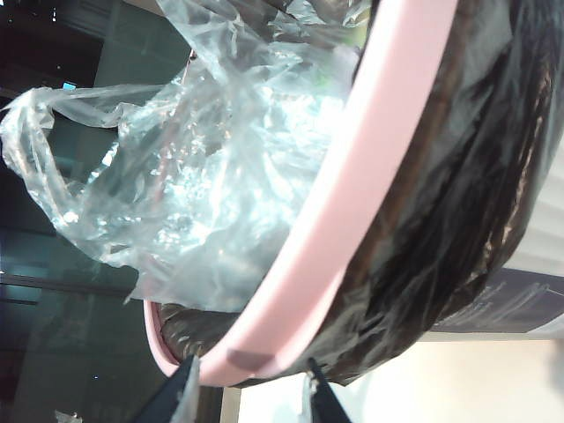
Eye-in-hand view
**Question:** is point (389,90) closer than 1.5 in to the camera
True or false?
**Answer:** false

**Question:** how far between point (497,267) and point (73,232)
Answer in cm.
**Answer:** Close to 16.6 cm.

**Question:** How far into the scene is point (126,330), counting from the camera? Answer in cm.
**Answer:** Its depth is about 244.7 cm.

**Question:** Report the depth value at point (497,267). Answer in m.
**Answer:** Roughly 0.118 m.

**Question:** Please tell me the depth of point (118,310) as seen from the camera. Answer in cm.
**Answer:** Looks like 244.9 cm.

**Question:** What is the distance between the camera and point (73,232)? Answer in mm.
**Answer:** Estimated at 177 mm.

